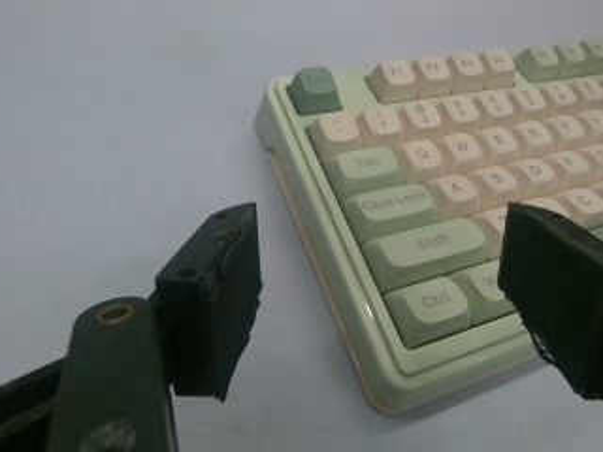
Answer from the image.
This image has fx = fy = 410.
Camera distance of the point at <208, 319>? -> 7.0 cm
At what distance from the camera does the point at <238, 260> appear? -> 8.2 cm
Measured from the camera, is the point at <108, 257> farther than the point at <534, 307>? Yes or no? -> Yes
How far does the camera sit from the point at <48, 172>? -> 18.3 cm
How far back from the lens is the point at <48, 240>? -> 16.2 cm
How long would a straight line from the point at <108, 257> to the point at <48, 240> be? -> 2.5 cm
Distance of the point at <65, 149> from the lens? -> 19.2 cm
